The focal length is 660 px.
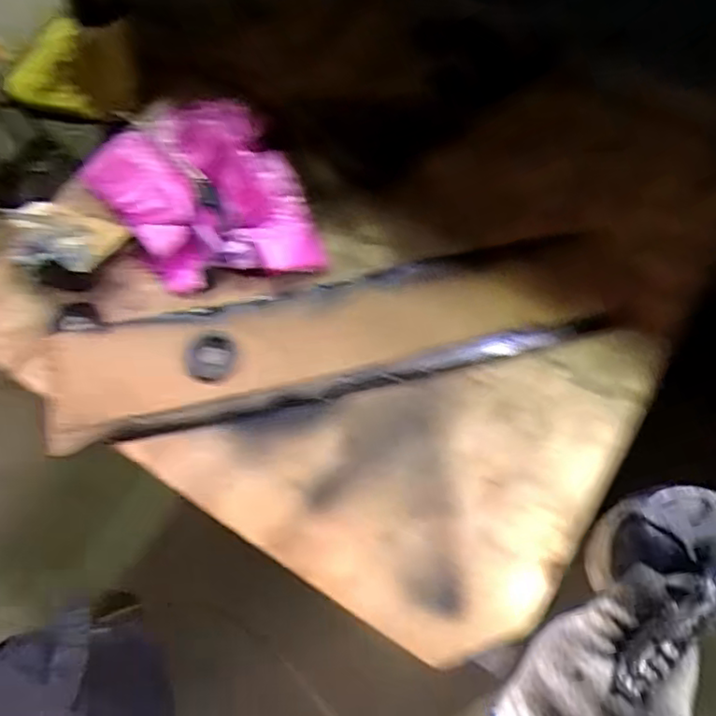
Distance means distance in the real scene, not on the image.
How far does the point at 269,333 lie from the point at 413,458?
12.96 inches

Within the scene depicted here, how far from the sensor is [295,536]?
3.270 ft

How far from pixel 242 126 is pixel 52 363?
1.897ft

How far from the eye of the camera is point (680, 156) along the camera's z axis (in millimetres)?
1383

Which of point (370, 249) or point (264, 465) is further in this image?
point (370, 249)

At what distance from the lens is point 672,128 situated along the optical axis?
1.374 meters

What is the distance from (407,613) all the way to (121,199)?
34.99 inches

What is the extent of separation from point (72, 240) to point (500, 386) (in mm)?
776

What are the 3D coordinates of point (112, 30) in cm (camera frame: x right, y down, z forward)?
(-65.2, -87.0, 176.0)

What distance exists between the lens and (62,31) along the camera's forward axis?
196.5 centimetres

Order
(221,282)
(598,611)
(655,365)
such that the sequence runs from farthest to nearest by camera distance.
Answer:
(221,282), (655,365), (598,611)

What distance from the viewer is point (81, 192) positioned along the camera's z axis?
1278 millimetres

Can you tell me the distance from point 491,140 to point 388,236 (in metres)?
0.361

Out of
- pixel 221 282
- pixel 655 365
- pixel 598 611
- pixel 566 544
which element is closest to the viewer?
pixel 598 611

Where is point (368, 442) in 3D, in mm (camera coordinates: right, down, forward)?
(17, 135, 1056)

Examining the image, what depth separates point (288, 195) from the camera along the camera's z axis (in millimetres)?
1282

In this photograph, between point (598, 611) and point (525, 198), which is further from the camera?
point (525, 198)

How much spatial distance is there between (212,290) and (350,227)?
293 mm

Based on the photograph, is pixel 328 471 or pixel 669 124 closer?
pixel 328 471

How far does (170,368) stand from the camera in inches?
43.83

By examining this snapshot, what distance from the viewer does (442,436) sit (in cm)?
104.6

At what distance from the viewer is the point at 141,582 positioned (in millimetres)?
1551

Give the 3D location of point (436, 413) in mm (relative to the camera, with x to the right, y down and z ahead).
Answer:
(126, 90, 1067)
